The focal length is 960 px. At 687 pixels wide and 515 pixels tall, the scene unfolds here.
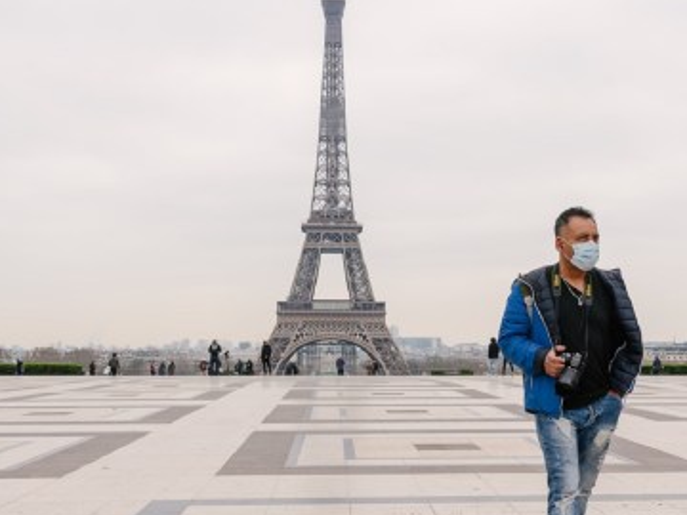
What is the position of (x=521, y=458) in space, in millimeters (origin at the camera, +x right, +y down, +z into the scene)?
(1825, 2060, 9841)

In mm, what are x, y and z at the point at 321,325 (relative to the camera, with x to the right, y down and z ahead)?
(-1746, 5386, 76433)

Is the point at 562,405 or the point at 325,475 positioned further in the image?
the point at 325,475

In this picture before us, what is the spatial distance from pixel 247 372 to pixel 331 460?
37894mm

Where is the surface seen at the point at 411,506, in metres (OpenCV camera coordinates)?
(0.51, 1.86, 7.18)

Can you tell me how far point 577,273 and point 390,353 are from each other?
71.0 meters

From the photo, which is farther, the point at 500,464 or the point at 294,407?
the point at 294,407

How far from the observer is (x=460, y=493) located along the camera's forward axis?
7.74 meters

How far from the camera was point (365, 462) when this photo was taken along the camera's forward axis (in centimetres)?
964

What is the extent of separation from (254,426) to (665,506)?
759cm

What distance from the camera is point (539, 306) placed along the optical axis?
16.1 feet

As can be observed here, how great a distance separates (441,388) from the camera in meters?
26.7

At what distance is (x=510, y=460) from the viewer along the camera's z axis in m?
9.69

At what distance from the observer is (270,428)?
13442mm

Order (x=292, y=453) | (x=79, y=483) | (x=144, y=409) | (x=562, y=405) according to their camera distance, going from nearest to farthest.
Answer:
1. (x=562, y=405)
2. (x=79, y=483)
3. (x=292, y=453)
4. (x=144, y=409)

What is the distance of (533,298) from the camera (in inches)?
196

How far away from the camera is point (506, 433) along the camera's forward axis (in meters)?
12.4

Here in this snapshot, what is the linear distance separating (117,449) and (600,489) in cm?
551

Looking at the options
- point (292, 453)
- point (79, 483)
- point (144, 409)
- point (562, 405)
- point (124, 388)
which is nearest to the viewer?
point (562, 405)

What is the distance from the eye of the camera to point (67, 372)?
4409 centimetres

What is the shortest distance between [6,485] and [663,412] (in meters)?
11.3

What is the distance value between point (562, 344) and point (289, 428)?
8.98 metres

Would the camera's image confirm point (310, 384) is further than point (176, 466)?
Yes
